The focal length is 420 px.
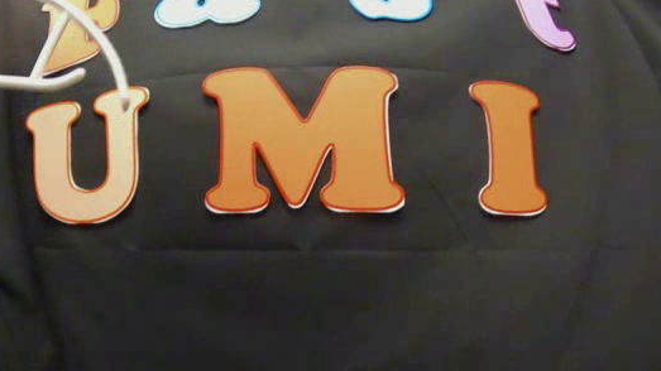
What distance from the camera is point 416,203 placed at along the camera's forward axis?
0.767m

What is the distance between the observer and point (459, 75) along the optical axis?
0.812 metres

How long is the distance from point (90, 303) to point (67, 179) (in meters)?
0.336

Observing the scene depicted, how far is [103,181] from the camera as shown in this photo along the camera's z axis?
776mm

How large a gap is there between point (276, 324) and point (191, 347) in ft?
0.635

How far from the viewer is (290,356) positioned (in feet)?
2.388

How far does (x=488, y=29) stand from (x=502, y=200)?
0.448 metres

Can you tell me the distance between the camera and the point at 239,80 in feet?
2.568

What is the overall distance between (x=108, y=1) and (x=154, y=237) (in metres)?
0.717

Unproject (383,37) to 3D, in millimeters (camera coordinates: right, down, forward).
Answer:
(128, -362, 816)

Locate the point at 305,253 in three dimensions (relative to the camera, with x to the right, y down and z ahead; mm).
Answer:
(-46, 142, 745)

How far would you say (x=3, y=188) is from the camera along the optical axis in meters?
0.803

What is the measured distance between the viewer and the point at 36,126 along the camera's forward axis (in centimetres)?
79.1

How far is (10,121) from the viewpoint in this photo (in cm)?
81.5

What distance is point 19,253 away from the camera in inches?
31.69

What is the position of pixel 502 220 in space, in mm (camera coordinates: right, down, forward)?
(354, 61, 778)

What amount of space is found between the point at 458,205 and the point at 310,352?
439 millimetres

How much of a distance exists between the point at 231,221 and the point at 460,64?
61.3 centimetres

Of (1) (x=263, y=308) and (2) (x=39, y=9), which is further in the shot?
(2) (x=39, y=9)
